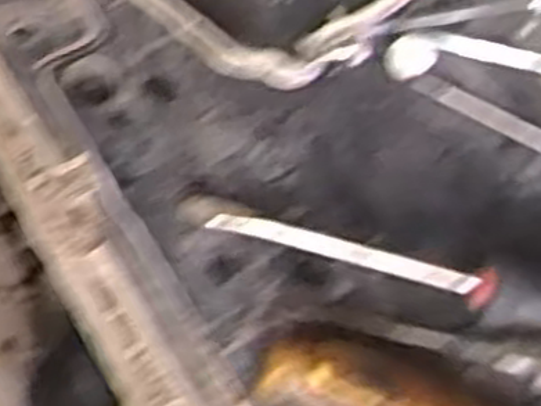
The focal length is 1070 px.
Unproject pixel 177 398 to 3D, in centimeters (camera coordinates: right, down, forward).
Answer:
(-3.0, 6.2, 34.4)

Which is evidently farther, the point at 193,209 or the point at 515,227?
the point at 515,227

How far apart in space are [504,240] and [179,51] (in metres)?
0.13

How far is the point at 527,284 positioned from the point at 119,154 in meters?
0.14

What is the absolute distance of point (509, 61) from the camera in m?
0.42

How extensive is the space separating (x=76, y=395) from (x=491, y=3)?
9.58 inches

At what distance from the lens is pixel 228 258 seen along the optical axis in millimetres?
367

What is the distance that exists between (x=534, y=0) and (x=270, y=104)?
12.0 centimetres

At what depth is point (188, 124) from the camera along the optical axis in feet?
1.25

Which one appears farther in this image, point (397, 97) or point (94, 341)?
point (397, 97)

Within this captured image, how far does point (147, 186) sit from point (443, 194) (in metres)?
0.11

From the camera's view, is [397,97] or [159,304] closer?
[159,304]

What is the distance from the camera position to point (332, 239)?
0.36 meters

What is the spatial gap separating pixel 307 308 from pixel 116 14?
127 millimetres

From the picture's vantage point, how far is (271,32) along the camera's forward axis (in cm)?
40.4

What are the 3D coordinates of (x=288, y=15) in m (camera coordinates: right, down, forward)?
(0.007, -0.072, 0.412)

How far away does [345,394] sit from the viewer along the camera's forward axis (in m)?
0.33

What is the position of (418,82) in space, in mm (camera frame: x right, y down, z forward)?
(54, -45, 407)

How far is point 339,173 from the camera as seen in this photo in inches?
15.33

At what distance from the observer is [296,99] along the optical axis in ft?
1.30

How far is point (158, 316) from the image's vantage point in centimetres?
35.2
